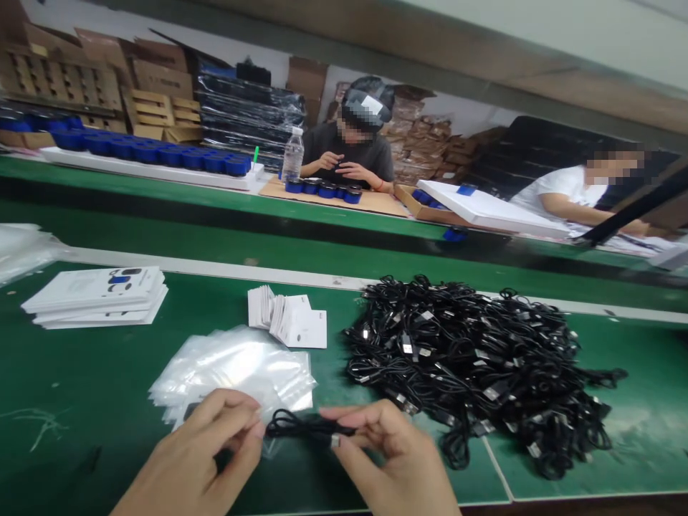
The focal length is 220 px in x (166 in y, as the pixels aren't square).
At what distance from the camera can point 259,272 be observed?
0.386 meters

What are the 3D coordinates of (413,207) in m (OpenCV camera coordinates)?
(0.251, -0.247, 0.840)

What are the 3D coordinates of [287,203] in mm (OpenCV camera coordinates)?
(-174, -221, 673)

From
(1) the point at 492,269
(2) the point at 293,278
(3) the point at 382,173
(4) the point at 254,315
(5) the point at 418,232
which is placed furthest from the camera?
(3) the point at 382,173

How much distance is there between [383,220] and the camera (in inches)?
29.58

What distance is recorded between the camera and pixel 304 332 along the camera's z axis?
31.1 centimetres

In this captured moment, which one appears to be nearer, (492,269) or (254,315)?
(254,315)

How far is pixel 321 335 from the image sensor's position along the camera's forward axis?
31.3 centimetres

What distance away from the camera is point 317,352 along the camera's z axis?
297 mm

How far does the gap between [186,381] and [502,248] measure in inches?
40.54

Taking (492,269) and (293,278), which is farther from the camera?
(492,269)

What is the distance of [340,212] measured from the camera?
2.338ft

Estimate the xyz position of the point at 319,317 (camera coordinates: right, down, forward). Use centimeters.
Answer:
(-3.9, 11.9, 33.7)

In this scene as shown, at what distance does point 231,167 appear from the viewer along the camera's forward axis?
65.8cm

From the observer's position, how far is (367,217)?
736 mm

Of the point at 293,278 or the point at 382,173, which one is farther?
the point at 382,173

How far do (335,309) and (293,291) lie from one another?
0.082 metres

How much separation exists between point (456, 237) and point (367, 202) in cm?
34.7

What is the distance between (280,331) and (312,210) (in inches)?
19.98

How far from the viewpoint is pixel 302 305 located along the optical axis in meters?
0.354

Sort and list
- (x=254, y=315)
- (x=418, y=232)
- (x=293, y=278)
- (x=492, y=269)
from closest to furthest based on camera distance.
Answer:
(x=254, y=315) < (x=293, y=278) < (x=492, y=269) < (x=418, y=232)

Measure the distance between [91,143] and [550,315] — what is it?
112.7cm

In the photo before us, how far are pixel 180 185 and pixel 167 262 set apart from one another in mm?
449
